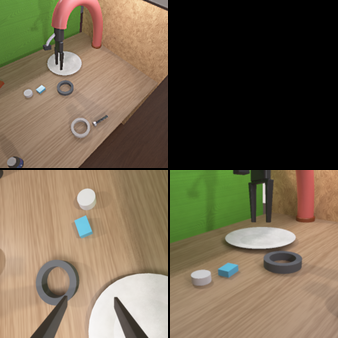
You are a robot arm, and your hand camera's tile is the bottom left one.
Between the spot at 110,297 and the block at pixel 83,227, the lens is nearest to the spot at 110,297.
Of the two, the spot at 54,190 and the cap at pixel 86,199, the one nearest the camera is the cap at pixel 86,199.
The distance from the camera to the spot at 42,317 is 10.3 inches.
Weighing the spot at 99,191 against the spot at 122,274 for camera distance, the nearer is the spot at 122,274.
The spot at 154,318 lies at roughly 7.7 inches from the camera.
